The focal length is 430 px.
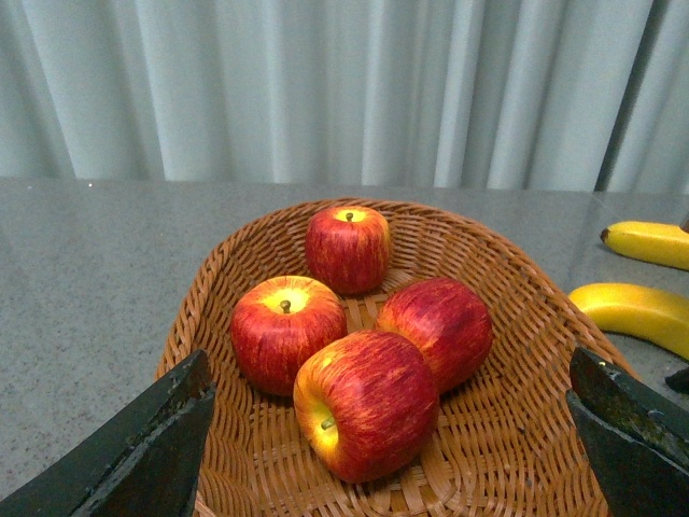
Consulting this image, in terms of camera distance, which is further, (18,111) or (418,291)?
(18,111)

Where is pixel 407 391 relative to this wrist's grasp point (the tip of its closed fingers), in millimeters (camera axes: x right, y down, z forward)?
(20, 37, 96)

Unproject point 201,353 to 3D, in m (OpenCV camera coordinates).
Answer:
(-0.032, 0.020, 0.097)

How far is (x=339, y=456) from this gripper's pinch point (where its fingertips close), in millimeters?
121

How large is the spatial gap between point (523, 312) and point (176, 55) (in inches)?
21.03

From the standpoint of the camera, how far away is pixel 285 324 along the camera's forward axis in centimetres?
23.7

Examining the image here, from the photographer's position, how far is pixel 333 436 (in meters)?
0.20

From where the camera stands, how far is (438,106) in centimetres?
60.0

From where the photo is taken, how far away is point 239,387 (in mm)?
262

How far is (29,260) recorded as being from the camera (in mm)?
433

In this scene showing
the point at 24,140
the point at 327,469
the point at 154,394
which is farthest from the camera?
the point at 24,140

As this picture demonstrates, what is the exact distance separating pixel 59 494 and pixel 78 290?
0.39 m

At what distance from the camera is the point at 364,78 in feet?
1.90

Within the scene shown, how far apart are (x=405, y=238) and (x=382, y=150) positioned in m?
0.27

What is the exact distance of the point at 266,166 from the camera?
25.51 inches

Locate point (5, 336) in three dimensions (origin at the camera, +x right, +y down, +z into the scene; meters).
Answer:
(-0.263, 0.056, 0.330)

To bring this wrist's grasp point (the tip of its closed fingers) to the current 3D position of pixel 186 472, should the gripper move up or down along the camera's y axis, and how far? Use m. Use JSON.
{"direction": "down", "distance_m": 0.022}

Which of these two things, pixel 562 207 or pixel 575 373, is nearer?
pixel 575 373

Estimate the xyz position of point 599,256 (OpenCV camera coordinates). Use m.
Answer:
(0.275, -0.009, 0.461)

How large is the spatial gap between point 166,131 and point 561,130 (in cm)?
56.8

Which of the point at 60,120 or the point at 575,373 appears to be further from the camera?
the point at 60,120

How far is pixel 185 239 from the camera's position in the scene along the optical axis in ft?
1.57

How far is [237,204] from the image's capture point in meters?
0.57

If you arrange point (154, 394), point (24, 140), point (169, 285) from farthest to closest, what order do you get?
point (24, 140) → point (169, 285) → point (154, 394)

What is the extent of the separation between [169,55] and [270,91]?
0.14 metres

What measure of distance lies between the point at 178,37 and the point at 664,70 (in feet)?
2.09

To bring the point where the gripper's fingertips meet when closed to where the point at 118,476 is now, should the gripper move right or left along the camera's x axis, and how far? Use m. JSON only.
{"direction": "left", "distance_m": 0.044}
